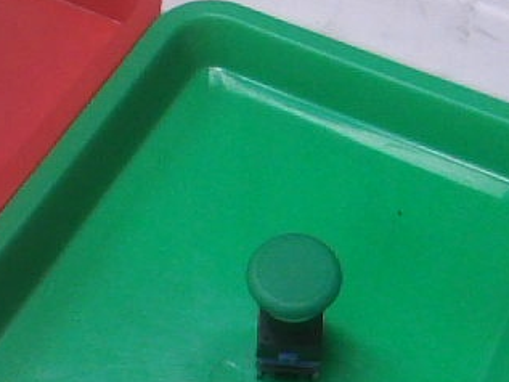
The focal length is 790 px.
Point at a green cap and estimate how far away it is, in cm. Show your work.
Pixel: (296, 270)
Opposite edges: (262, 245), (325, 308)
Size in pixels = sqrt((325 - 262)**2 + (308 - 245)**2) = 89 px
True size ~ 3.7 cm
Distance from the camera = focal length * true size / size in pixels = 790 * 3.7 / 89 = 32.8 cm
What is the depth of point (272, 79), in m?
0.45
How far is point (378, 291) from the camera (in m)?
0.39
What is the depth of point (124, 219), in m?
0.41
